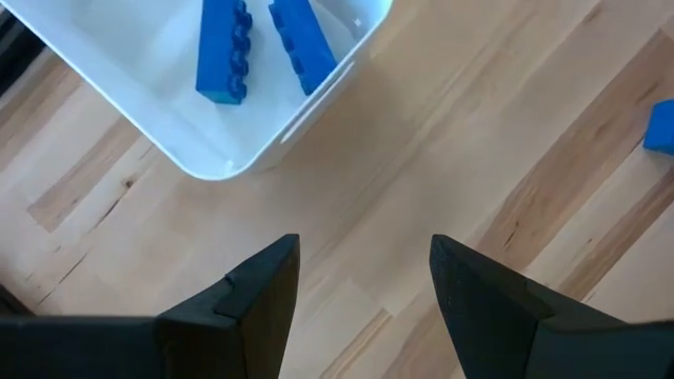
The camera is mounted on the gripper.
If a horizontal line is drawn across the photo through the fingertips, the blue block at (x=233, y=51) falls above it.
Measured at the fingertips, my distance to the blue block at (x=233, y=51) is 166 millimeters.
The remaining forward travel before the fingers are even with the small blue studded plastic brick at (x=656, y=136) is 132 millimeters.
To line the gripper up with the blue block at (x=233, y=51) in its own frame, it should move 76 millimeters to the left and 66 millimeters up.
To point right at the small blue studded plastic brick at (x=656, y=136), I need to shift 204 millimeters to the right and 13 millimeters up.
